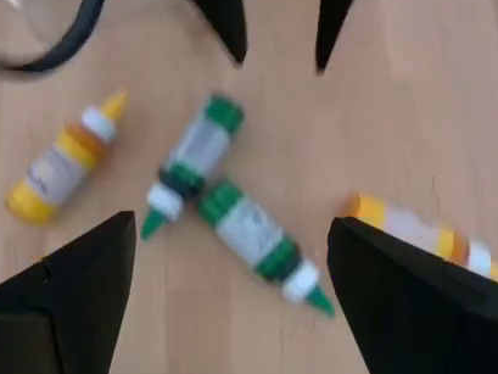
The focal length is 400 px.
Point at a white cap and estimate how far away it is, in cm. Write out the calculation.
Pixel: (164, 200)
Edge pixels: (149, 189), (181, 212)
Size in the image = √((181 - 149)² + (212 - 189)²) = 39 px
True size ≈ 2.8 cm
Depth = focal length · true size / size in the image = 400 · 2.8 / 39 = 28.7 cm
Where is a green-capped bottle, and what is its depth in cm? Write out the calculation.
Pixel: (251, 232)
Edge pixels: (207, 190), (334, 311)
Size in the image = √((334 - 207)² + (311 - 190)²) = 175 px
True size ≈ 11.8 cm
Depth = focal length · true size / size in the image = 400 · 11.8 / 175 = 27.0 cm
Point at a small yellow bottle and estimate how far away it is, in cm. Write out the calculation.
Pixel: (59, 169)
Edge pixels: (18, 217), (126, 92)
Size in the image = √((126 - 18)² + (217 - 92)²) = 165 px
True size ≈ 12.2 cm
Depth = focal length · true size / size in the image = 400 · 12.2 / 165 = 29.6 cm
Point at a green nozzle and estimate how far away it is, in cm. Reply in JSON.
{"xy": [318, 301], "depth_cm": 26.3}
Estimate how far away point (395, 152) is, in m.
0.309
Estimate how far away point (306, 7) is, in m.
0.343
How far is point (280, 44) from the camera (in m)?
0.336
